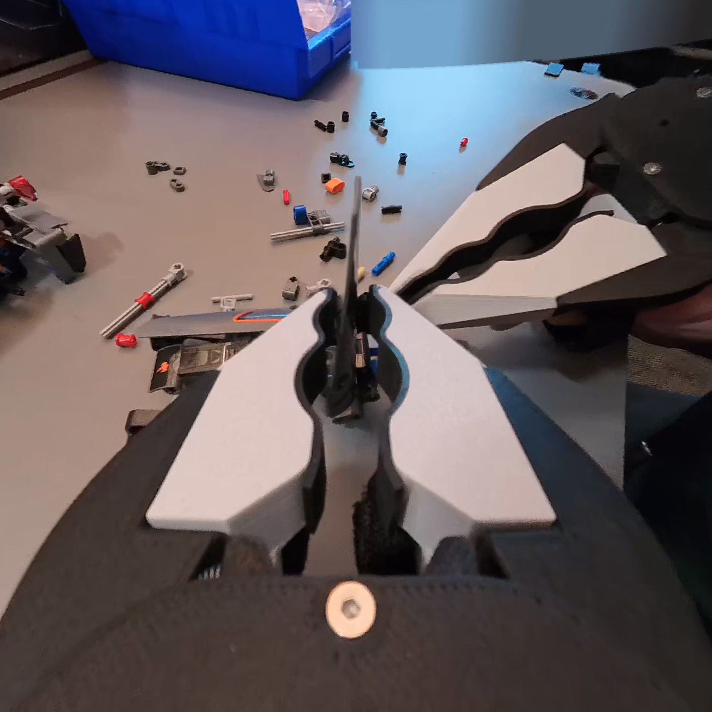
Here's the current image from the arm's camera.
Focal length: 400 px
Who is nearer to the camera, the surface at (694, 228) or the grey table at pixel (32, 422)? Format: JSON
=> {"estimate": "surface at (694, 228)"}
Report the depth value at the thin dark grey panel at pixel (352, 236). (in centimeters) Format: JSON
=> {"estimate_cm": 13.3}
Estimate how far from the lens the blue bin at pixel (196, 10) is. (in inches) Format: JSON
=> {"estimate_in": 14.4}
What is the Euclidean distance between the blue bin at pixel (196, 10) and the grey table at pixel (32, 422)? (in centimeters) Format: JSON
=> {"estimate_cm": 40.7}
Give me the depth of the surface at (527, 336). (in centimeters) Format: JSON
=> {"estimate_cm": 24.3}
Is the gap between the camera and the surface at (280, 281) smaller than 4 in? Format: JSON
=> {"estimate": false}
